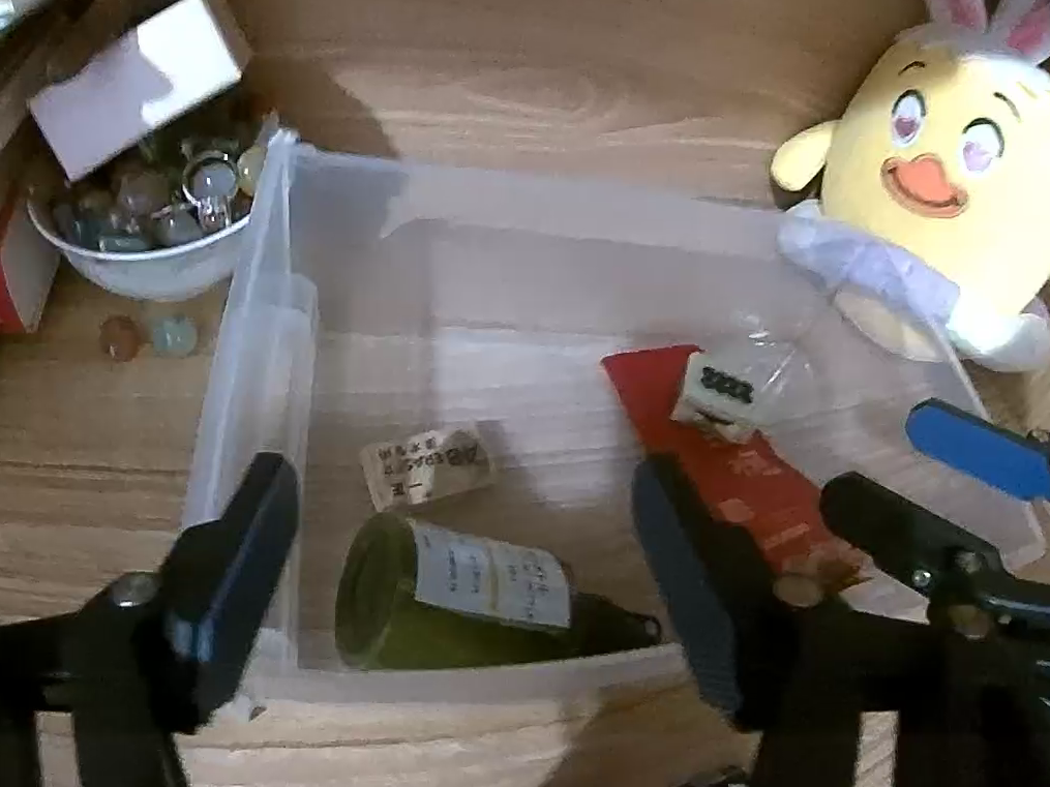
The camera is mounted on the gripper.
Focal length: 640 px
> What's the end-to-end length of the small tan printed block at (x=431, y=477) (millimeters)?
41 mm
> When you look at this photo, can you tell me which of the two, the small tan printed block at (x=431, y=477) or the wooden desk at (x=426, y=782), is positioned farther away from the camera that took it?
the small tan printed block
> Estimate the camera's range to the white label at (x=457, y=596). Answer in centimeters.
13.9 cm
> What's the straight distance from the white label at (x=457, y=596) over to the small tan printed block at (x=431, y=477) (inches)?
2.3 in
